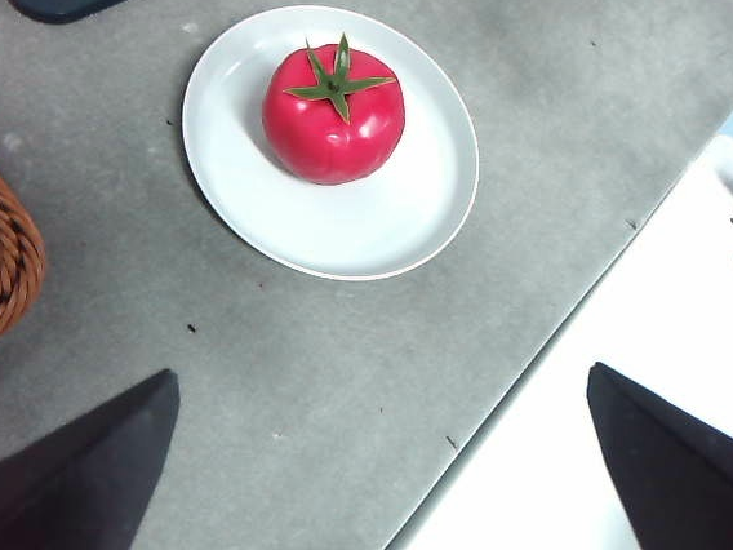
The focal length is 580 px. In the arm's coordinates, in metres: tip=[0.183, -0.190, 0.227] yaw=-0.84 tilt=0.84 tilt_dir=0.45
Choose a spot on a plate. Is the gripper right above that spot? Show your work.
Plate: at (377, 226)
Spot straight below the gripper: (273, 463)
Gap right in the image: about 0.053 m
Gap up in the image: about 0.137 m
Image right, in the arm's axes = (cos(yaw), sin(yaw)) = (cos(-0.84), sin(-0.84)) = (0.667, -0.745)
Image up, in the arm's axes = (-sin(yaw), cos(yaw)) = (0.745, 0.667)
Move = gap right * image right + gap up * image up = 0.053 * (0.667, -0.745) + 0.137 * (0.745, 0.667) = (0.137, 0.052) m
New position = tip + move = (0.183, -0.190) + (0.137, 0.052) = (0.320, -0.138) m
Length of the move = sqrt(0.137^2 + 0.052^2) = 0.147 m
Lined up (within 0.02 m)? 0.147 >= 0.02, so no
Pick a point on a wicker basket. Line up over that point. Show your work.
Wicker basket: at (4, 258)
Spot straight below the gripper: (273, 463)
Gap right in the image: about -0.119 m
Gap up in the image: about 0.069 m
Image right, in the arm's axes = (cos(yaw), sin(yaw)) = (cos(-0.84), sin(-0.84)) = (0.667, -0.745)
Image up, in the arm's axes = (-sin(yaw), cos(yaw)) = (0.745, 0.667)
Move = gap right * image right + gap up * image up = -0.119 * (0.667, -0.745) + 0.069 * (0.745, 0.667) = (-0.028, 0.135) m
New position = tip + move = (0.183, -0.190) + (-0.028, 0.135) = (0.155, -0.055) m
Length of the move = sqrt((-0.028)^2 + 0.135^2) = 0.138 m
Lined up to begin with (within 0.02 m)? 0.138 >= 0.02, so no
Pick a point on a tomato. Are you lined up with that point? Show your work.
Tomato: at (333, 103)
Spot straight below the gripper: (273, 463)
Gap right in the image: about 0.010 m
Gap up in the image: about 0.168 m
Image right, in the arm's axes = (cos(yaw), sin(yaw)) = (cos(-0.84), sin(-0.84)) = (0.667, -0.745)
Image up, in the arm's axes = (-sin(yaw), cos(yaw)) = (0.745, 0.667)
Move = gap right * image right + gap up * image up = 0.010 * (0.667, -0.745) + 0.168 * (0.745, 0.667) = (0.132, 0.105) m
New position = tip + move = (0.183, -0.190) + (0.132, 0.105) = (0.315, -0.085) m
Length of the move = sqrt(0.132^2 + 0.105^2) = 0.169 m
Lined up (within 0.02 m)? 0.169 >= 0.02, so no
